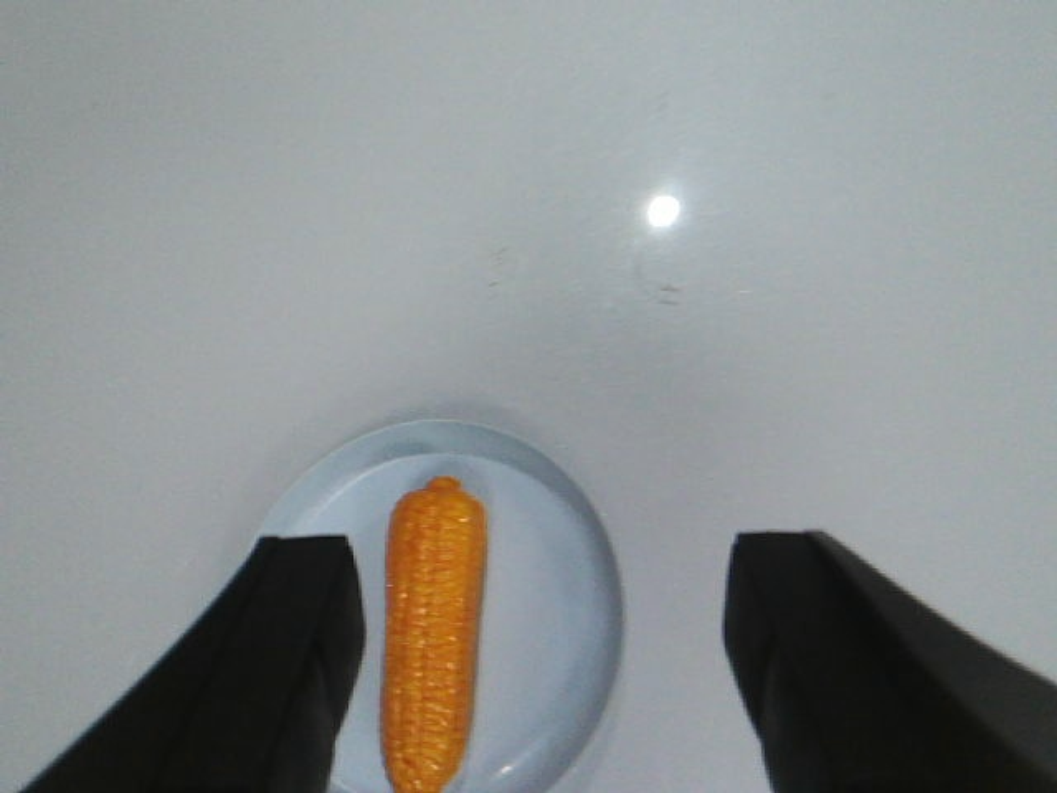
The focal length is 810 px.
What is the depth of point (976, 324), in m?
0.39
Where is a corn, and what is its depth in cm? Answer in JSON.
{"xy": [438, 536], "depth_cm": 35.2}
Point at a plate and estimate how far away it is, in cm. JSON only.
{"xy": [552, 620], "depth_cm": 37.6}
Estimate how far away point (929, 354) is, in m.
0.39
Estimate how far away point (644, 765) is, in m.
0.36
